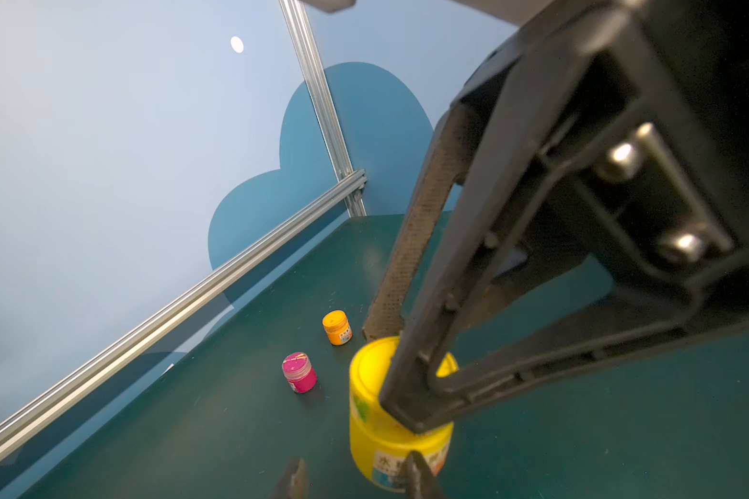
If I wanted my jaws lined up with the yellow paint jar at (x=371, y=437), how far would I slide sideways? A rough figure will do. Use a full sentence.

Laterally, the yellow paint jar at (x=371, y=437) lies away from the gripper tips by 6 millimeters to the right.

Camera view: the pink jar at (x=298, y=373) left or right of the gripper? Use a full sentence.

Horizontally, the pink jar at (x=298, y=373) is offset from the gripper to the left.

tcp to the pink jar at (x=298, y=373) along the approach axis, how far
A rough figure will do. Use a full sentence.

In the gripper's forward direction, the gap from the tips to the pink jar at (x=298, y=373) measures 217 millimeters.

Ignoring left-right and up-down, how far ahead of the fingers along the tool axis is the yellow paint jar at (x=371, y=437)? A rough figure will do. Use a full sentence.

The approach-axis offset between the TCP and the yellow paint jar at (x=371, y=437) is 9 millimeters.

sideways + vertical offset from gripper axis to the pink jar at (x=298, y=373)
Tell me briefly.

You'd move 61 millimeters to the left and 166 millimeters down.

